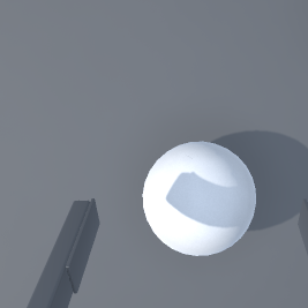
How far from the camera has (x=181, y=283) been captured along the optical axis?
0.812 ft

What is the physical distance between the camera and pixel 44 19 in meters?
0.246

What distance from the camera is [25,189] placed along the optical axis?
25.5 centimetres

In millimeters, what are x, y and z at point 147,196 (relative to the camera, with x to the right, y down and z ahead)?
(-3, 23, 196)

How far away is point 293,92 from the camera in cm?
23.0

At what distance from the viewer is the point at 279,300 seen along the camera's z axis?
0.240 metres

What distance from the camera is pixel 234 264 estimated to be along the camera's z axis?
24.2cm

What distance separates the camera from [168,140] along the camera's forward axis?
0.794 ft

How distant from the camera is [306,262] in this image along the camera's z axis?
23.7 cm

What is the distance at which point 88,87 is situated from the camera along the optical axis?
0.246m
